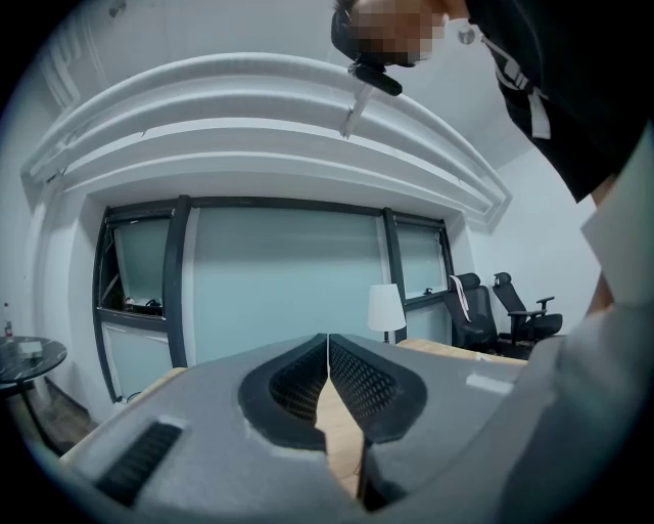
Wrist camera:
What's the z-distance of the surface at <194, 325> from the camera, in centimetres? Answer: 81.5 cm.
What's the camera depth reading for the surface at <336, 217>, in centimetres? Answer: 125.6 cm.
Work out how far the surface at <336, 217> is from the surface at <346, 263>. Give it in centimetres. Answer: 39.3 cm.
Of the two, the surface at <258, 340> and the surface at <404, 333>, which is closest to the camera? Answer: The surface at <258, 340>.
